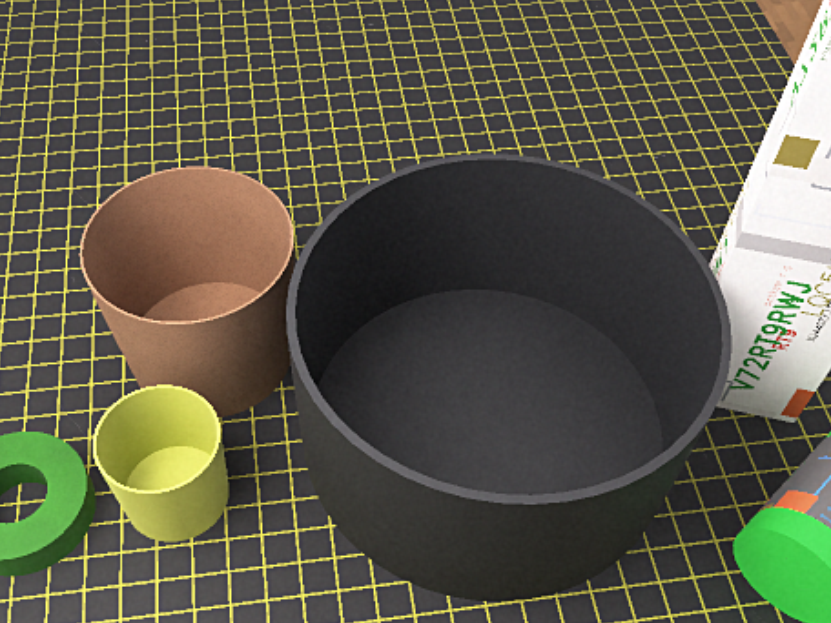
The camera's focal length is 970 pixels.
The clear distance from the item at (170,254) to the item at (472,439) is 0.8 centimetres.
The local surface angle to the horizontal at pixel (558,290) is 88 degrees.
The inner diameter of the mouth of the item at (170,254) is 9.9 centimetres.
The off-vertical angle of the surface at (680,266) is 0 degrees.
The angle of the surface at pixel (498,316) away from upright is 90 degrees.
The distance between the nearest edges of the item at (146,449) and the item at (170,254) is 1.2 centimetres.
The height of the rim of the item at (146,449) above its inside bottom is 5.0 centimetres.
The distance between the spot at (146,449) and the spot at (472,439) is 16.6 centimetres.
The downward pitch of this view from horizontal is 51 degrees.
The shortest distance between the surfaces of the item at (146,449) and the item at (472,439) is 3.7 centimetres.
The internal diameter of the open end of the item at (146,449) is 5.5 centimetres.
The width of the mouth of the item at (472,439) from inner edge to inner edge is 18.6 centimetres.
